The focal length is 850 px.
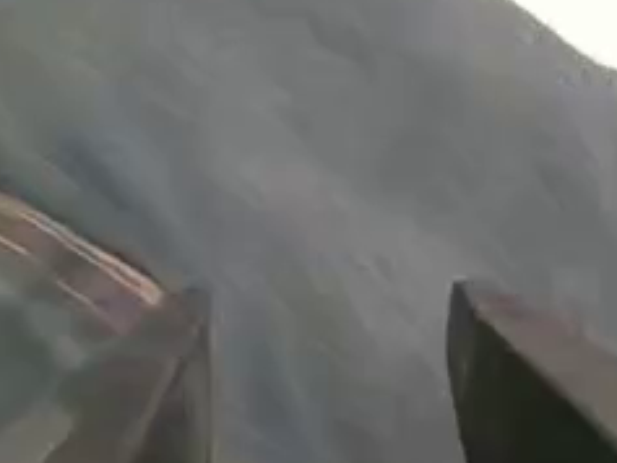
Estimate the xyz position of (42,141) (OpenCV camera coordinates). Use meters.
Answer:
(-0.060, -0.020, 0.187)

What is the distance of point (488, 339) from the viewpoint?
95 mm

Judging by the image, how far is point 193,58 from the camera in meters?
0.20

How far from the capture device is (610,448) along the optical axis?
7.2 cm

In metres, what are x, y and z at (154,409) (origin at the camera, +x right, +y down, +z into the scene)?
(-0.012, 0.014, 0.068)

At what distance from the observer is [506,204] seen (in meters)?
0.19

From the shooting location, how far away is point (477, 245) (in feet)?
0.62

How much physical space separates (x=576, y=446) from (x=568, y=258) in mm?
115

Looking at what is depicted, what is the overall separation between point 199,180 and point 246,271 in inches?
0.96

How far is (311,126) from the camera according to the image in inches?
7.84

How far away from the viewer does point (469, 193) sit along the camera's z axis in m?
0.20

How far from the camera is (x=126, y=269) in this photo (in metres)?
0.18

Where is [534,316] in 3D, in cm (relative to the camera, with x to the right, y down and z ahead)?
(2.4, 0.9, 9.3)

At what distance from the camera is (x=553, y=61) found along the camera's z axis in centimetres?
20.2

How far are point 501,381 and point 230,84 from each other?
0.12 m
